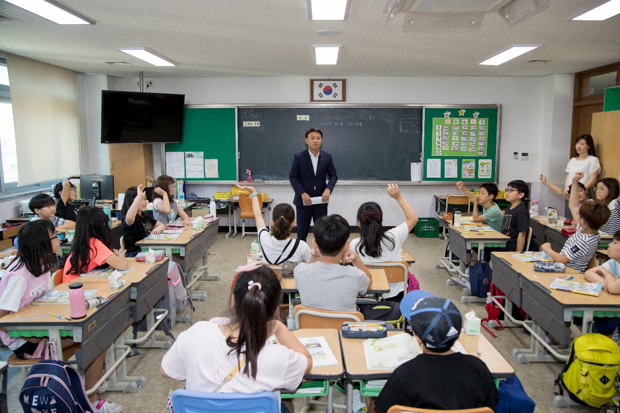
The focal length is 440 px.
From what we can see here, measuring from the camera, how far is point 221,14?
3789 mm

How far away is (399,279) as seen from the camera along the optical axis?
338cm

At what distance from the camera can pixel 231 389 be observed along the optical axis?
5.34ft

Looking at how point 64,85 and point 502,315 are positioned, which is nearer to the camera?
point 502,315

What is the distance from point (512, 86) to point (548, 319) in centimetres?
582

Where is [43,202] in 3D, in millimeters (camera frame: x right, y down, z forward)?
(-2573, -37, 4270)

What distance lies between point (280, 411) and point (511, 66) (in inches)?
253

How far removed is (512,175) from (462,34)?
160 inches

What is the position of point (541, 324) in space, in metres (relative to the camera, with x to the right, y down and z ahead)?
(1.57, 0.80, 3.00)

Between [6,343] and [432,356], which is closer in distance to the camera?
[432,356]

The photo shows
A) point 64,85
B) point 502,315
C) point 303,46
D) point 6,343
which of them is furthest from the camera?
point 64,85

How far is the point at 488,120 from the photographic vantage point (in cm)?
765

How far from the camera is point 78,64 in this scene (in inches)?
253

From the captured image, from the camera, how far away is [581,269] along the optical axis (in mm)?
3477

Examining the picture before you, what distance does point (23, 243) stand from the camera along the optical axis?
106 inches

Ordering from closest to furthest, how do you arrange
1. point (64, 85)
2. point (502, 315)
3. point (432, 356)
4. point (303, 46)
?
point (432, 356)
point (502, 315)
point (303, 46)
point (64, 85)

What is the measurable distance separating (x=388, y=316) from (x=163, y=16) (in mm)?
3135

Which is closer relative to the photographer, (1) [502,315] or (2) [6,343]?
(2) [6,343]

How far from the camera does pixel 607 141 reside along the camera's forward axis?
19.9 feet

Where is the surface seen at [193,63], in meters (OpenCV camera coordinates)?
(-1.66, -2.05, 6.34)

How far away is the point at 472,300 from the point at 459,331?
3.44 m

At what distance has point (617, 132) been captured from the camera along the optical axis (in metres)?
5.86

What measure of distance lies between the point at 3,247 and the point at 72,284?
3154mm
